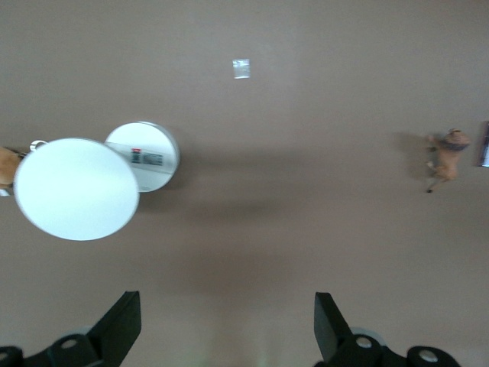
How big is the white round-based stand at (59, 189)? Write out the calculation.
Actual size ≈ 12.3 cm
Edge pixels: (14, 189), (137, 189)
Size in pixels = 137 - 14 = 123 px
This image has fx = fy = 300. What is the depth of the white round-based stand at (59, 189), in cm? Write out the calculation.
Distance from the camera = focal length * actual size / size in pixels = 300 * 12.3 / 123 = 30.0 cm
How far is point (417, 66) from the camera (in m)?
0.500
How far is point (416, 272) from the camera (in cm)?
62.0
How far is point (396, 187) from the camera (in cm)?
56.3
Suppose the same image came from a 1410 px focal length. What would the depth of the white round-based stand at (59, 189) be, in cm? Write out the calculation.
Distance from the camera = focal length * actual size / size in pixels = 1410 * 12.3 / 123 = 141.0 cm
